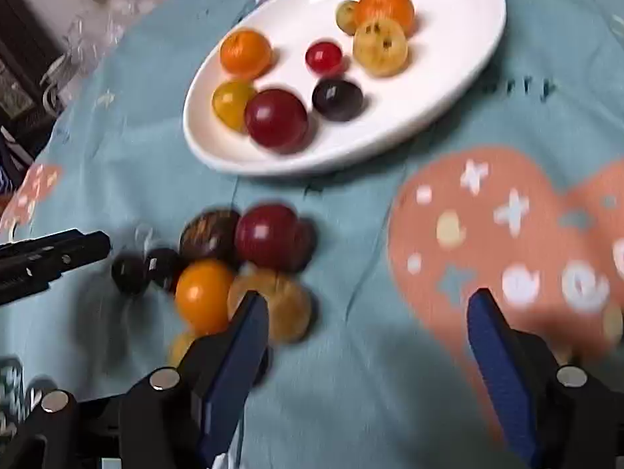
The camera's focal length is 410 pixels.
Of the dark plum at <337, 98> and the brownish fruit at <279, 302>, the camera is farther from the dark plum.
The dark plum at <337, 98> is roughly 33 mm across.
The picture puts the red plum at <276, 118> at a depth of 237 mm.
